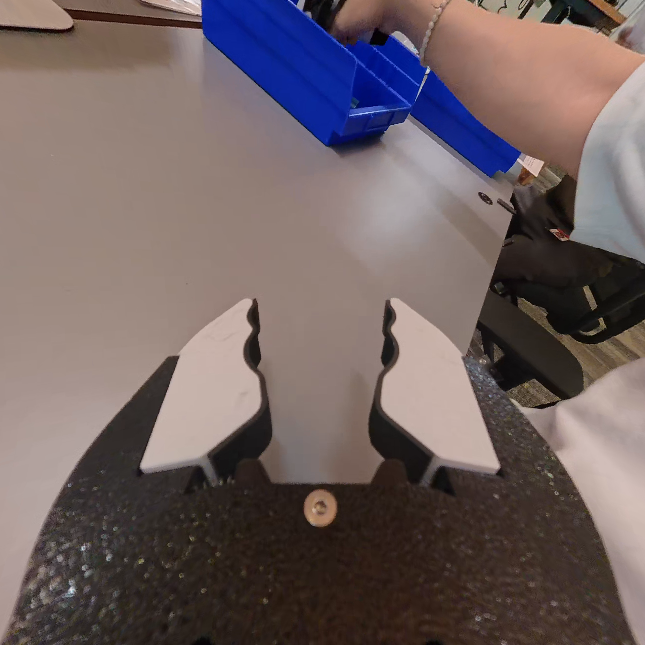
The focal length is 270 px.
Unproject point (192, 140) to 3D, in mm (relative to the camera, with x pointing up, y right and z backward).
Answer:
(192, -137, -287)

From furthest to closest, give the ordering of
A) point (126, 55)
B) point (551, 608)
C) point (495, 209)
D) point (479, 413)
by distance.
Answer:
point (495, 209)
point (126, 55)
point (479, 413)
point (551, 608)

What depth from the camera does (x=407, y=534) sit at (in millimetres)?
46

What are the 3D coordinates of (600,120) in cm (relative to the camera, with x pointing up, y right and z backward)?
(17.8, 24.5, -23.9)

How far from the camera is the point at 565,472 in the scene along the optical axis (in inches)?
2.28

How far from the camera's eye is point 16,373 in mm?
144

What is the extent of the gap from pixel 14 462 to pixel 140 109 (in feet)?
1.076

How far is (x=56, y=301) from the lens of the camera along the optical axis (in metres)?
0.167

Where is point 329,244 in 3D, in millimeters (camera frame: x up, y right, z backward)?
(84, 7, -289)

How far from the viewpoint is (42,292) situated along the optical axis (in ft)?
0.546

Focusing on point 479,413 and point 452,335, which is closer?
point 479,413

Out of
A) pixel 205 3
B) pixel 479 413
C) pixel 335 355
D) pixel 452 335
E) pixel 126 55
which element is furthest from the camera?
pixel 205 3

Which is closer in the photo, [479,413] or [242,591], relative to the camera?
[242,591]

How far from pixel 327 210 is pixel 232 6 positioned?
307 millimetres

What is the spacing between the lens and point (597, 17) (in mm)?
1741

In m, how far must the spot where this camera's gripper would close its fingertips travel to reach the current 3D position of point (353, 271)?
0.148

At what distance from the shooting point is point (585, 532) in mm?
49

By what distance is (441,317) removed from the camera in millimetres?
299

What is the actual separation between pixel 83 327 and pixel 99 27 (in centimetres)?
40.6

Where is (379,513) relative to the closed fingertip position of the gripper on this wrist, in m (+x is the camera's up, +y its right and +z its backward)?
(-0.045, 0.011, 0.095)

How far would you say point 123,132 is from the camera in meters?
0.256

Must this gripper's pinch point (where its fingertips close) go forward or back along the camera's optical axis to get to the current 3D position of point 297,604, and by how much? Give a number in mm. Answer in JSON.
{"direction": "back", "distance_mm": 104}

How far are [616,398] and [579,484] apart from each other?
89 millimetres

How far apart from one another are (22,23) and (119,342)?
1.204 feet

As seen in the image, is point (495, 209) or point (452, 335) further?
point (495, 209)

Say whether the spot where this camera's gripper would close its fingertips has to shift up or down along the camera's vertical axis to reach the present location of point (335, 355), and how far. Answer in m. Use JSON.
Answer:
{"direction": "down", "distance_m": 0.038}

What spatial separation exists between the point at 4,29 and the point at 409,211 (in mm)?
466
